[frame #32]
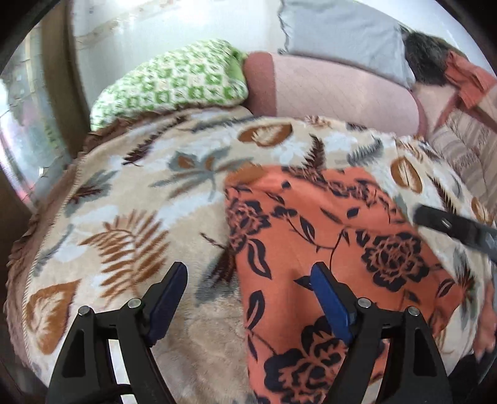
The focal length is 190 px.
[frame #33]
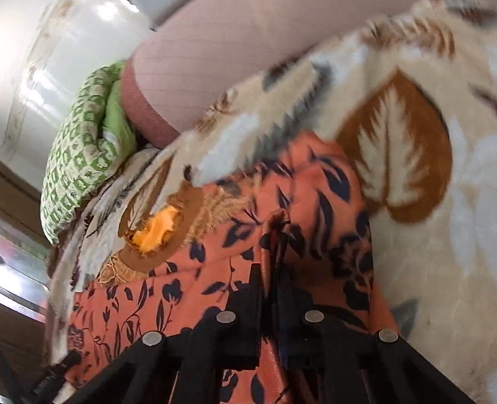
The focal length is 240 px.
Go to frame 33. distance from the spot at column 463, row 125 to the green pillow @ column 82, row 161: 57.9 cm
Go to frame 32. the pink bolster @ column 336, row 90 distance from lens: 46.1 cm
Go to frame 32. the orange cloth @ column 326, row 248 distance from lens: 15.3 cm
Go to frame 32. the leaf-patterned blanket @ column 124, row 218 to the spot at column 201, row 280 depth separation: 5.5 cm
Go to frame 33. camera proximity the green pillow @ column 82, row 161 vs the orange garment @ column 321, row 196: The orange garment
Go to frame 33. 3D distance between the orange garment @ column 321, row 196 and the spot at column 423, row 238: 6.6 cm
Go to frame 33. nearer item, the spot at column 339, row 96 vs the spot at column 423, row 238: The spot at column 423, row 238
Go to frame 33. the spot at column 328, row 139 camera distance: 19.0 cm
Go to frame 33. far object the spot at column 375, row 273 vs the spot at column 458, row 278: The spot at column 375, row 273
